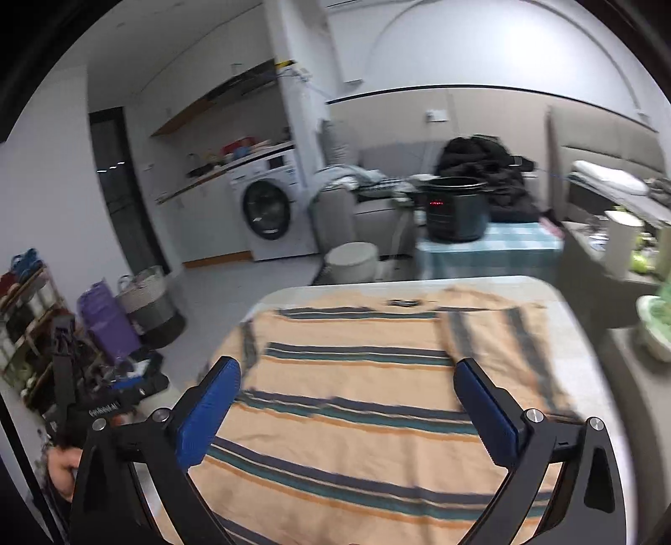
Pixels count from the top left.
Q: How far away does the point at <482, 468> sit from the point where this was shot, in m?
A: 0.215 m
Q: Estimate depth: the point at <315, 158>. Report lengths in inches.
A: 67.0 in
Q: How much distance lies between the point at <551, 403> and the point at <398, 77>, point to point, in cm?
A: 258.0 cm
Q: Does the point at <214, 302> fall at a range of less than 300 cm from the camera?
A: yes
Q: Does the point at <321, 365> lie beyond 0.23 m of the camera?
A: yes
